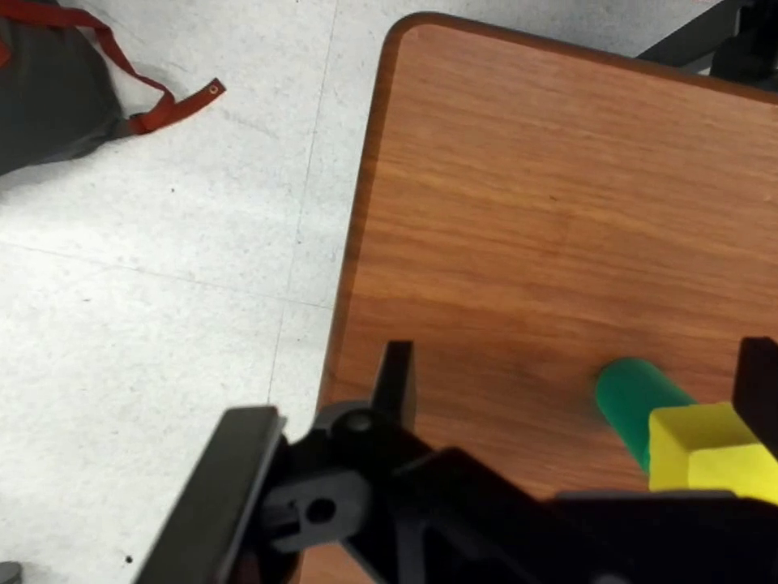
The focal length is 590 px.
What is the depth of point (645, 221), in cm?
24.0
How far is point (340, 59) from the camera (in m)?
0.933
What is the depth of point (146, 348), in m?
1.005
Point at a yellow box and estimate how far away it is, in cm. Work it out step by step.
Location: (710, 455)
Opposite edges: (649, 441), (773, 457)
Size in pixels = √((773 − 649)² + (457 − 441)²) = 125 px
Actual size ≈ 3.2 cm
Distance from the camera = focal length × actual size ÷ size in pixels = 590 × 3.2 ÷ 125 = 15.1 cm
